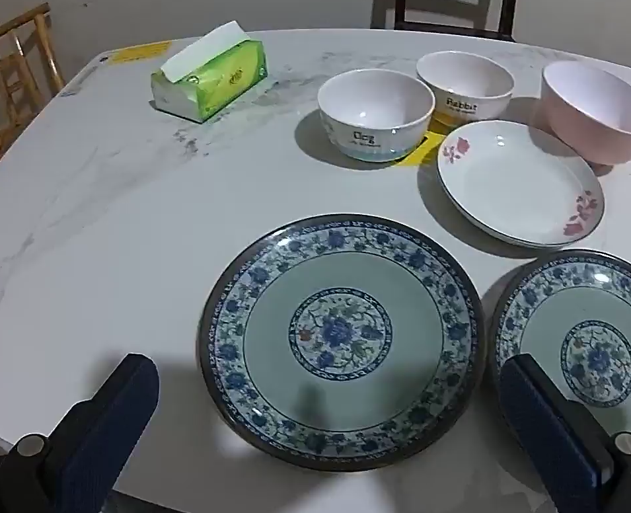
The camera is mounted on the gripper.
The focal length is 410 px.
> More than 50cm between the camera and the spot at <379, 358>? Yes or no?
No
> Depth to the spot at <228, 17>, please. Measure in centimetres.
I'd say 110.0cm.
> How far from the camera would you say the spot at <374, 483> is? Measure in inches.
It's 8.9in away.
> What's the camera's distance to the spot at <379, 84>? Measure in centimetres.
40.6cm or so.
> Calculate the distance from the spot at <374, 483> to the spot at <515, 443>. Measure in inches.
roughly 3.8in
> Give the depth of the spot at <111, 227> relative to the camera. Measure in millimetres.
The camera is 375mm from the spot at <111, 227>.
